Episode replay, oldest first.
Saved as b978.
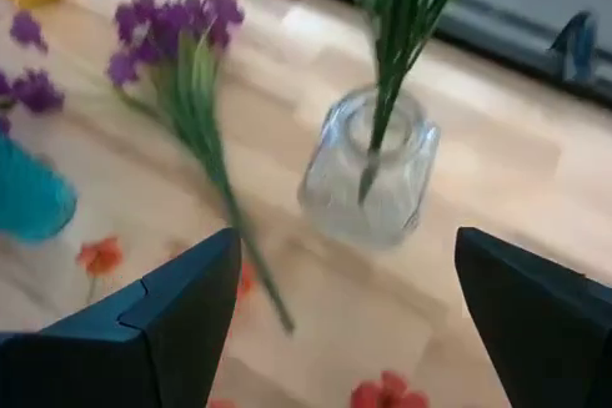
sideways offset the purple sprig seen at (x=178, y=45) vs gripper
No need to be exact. Left by 13 cm
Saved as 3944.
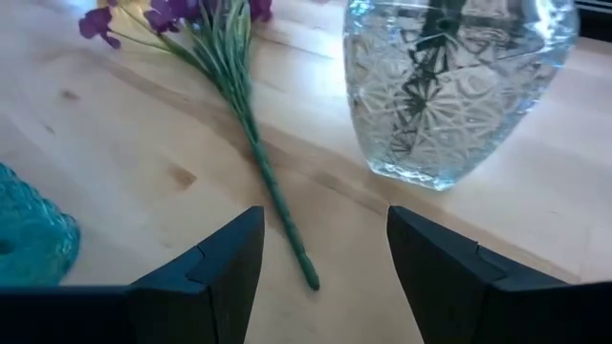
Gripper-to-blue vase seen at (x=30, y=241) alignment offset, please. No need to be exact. Left by 14 cm, then down by 2 cm
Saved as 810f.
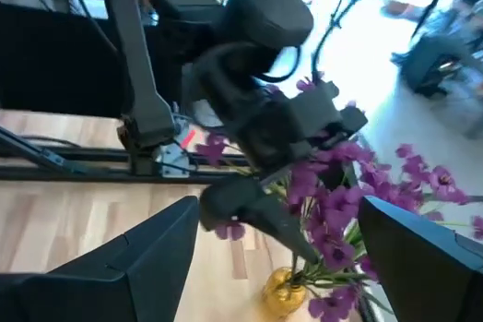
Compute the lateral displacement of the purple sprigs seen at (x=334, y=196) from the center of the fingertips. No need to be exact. Right by 6 cm
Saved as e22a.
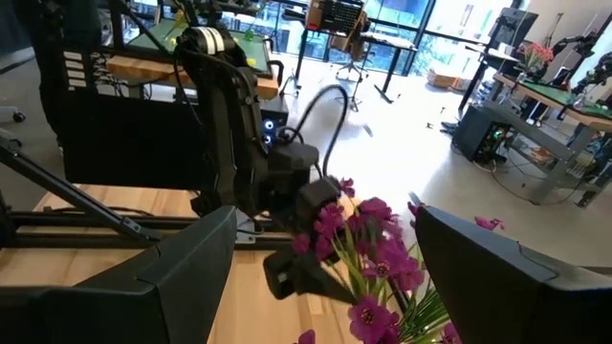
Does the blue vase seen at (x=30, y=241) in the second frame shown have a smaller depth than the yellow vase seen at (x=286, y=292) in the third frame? Yes
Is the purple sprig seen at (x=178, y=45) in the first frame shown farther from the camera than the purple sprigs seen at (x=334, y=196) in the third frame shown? Yes
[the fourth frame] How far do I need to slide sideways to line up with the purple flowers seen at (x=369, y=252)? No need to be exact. Right by 6 cm
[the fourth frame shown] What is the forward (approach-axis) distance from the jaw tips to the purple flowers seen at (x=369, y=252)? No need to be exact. 21 cm
